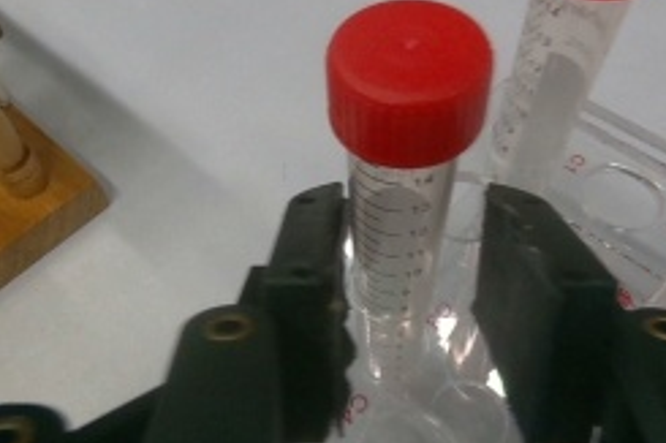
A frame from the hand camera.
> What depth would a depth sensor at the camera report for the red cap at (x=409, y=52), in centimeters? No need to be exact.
6 cm
